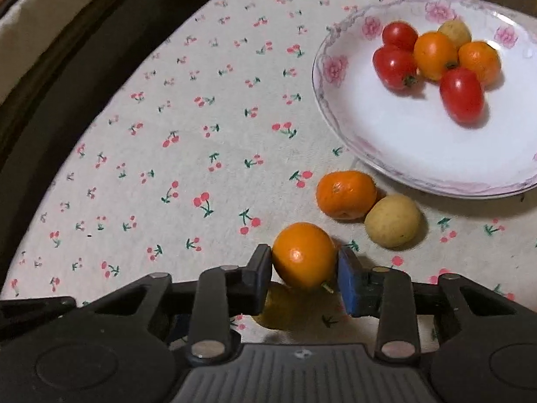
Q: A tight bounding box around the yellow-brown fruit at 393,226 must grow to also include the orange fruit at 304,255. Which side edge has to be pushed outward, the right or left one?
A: left
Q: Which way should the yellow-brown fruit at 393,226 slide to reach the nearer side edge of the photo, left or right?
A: right
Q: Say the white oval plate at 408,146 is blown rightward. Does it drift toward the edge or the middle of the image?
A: the edge
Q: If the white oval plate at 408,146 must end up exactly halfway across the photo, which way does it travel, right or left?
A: left
